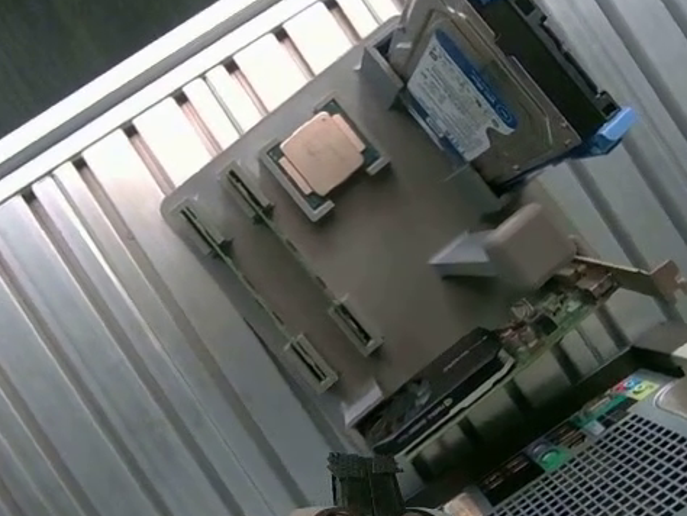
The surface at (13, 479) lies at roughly 14.4in from the camera.
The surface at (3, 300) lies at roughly 14.5in from the camera.
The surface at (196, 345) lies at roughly 14.7in from the camera.
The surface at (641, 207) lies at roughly 15.4in from the camera.
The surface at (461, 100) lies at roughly 11.6in from the camera.
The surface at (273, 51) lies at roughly 15.1in from the camera.
